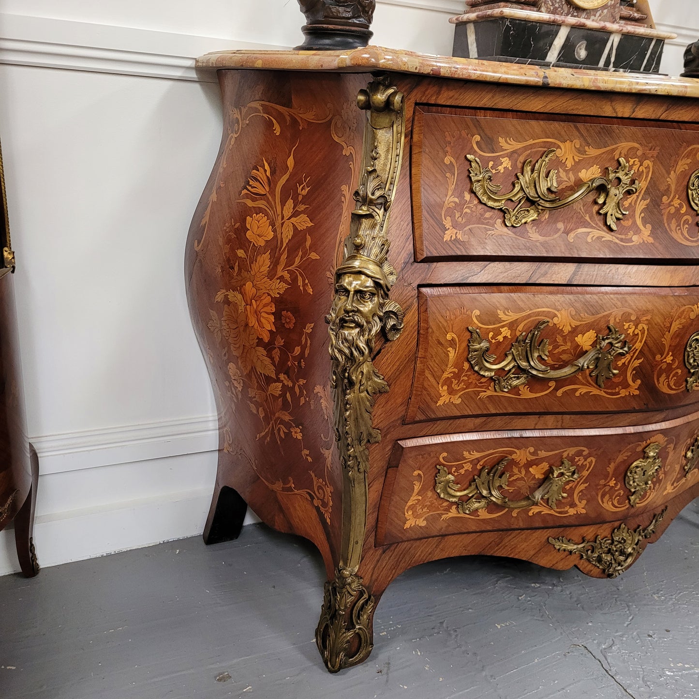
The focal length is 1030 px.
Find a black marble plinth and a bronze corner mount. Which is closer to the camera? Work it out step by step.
Black marble plinth: pixel (560, 51), depth ≈ 170.6 cm
Bronze corner mount: pixel (358, 367), depth ≈ 140.4 cm
Comparison: 140.4 < 170.6
Answer: bronze corner mount
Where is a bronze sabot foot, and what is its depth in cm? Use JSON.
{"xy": [346, 621], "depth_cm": 157.9}
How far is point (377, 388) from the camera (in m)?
1.438
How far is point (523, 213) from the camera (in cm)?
147.2
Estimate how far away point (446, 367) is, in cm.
148.5
